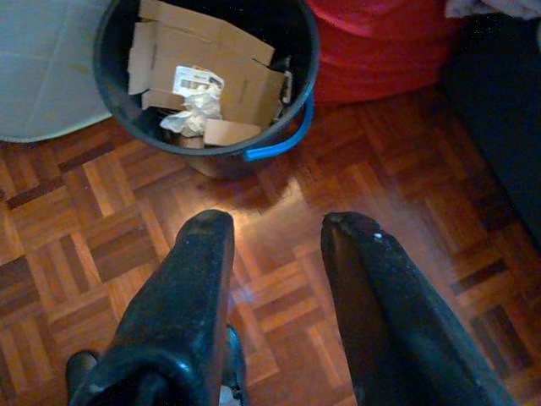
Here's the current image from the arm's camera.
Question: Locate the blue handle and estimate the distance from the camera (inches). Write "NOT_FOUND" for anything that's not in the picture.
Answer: column 285, row 145, 18.3 in

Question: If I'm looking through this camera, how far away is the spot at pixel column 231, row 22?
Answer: 22.2 in

